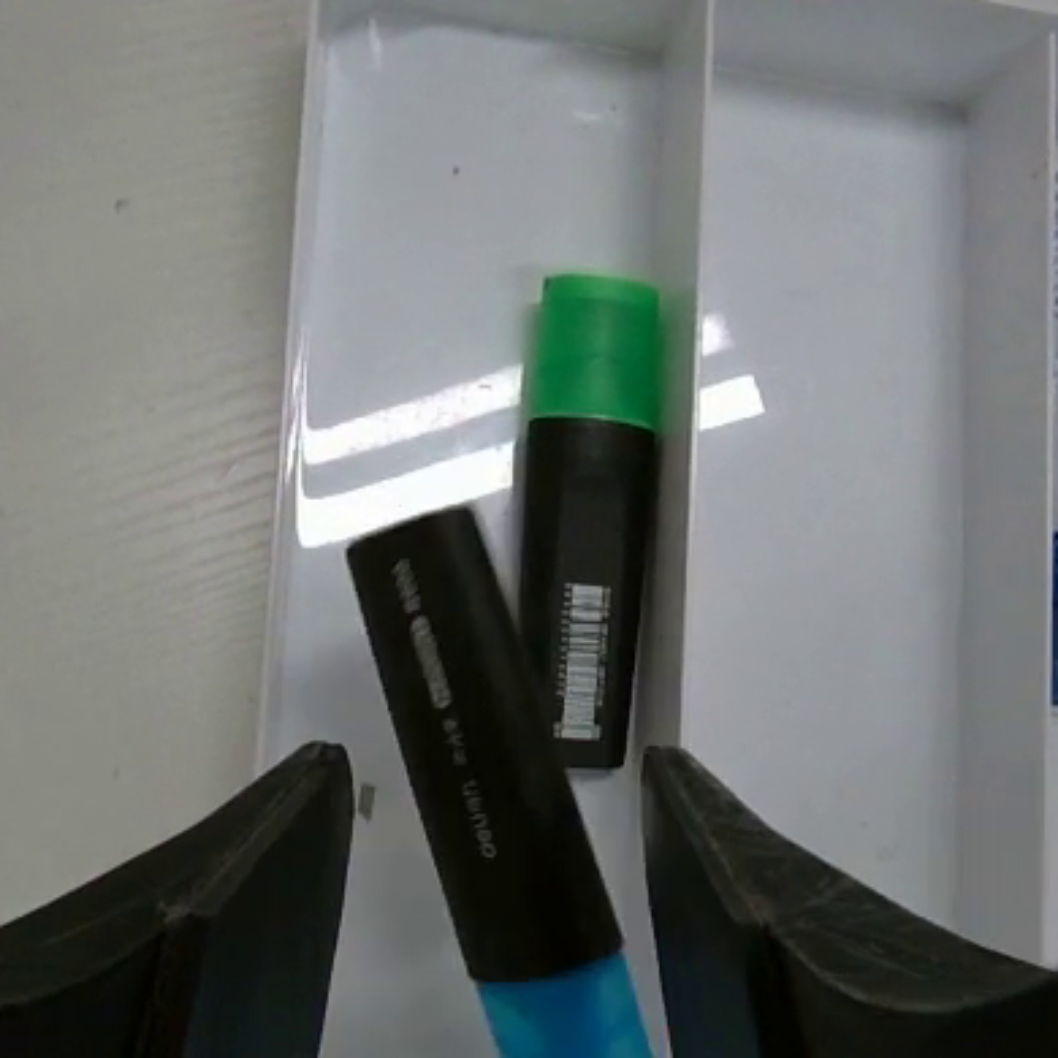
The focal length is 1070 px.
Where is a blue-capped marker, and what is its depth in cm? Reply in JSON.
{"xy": [524, 893], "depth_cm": 15.7}
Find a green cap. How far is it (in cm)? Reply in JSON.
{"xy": [598, 337], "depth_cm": 22.1}
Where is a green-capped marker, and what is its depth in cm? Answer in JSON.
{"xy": [592, 402], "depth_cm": 22.0}
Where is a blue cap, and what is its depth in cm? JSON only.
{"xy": [568, 1029], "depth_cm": 15.8}
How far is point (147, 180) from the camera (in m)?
0.225
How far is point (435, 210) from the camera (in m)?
0.233
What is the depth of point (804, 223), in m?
0.250
